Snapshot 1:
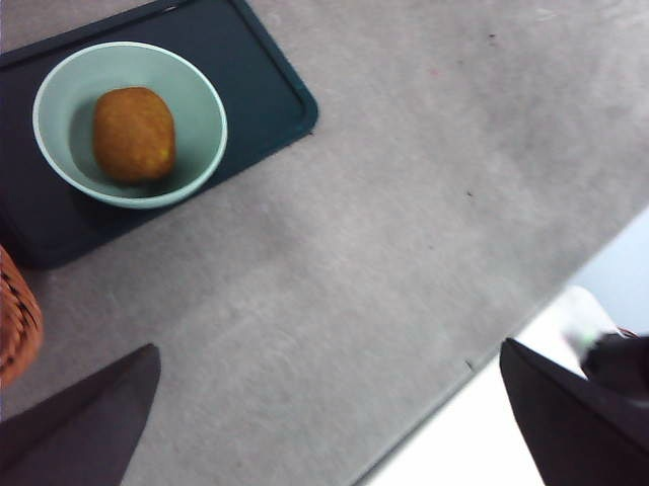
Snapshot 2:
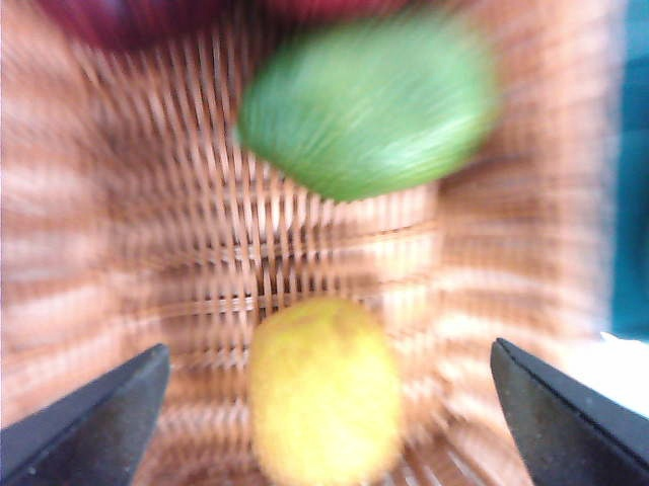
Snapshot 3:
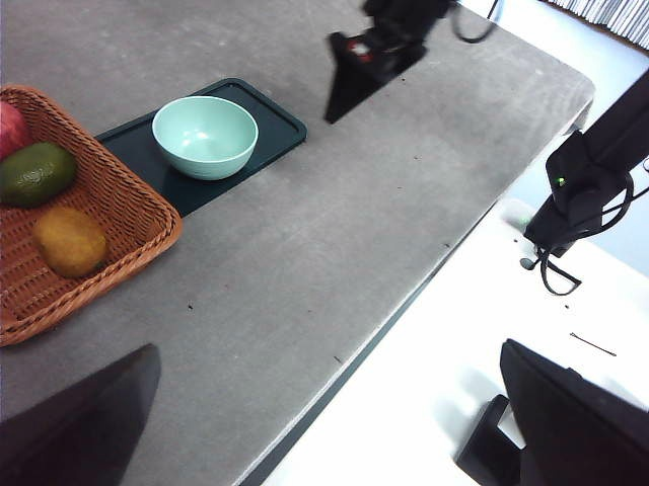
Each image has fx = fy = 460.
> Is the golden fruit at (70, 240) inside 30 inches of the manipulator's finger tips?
yep
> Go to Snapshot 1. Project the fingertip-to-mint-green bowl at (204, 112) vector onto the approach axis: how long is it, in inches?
about 10.2 inches
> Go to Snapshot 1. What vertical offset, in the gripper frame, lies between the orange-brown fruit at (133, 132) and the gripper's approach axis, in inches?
up: 1.2 inches
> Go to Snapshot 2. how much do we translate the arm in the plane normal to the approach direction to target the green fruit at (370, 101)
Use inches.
right: 0.5 inches, then up: 2.4 inches
